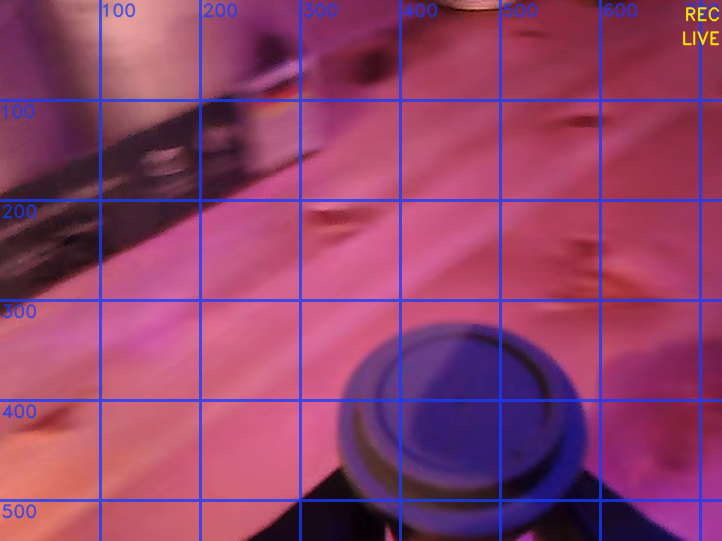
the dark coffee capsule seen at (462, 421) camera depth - 9.2 cm
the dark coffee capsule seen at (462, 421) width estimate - 3.4 cm
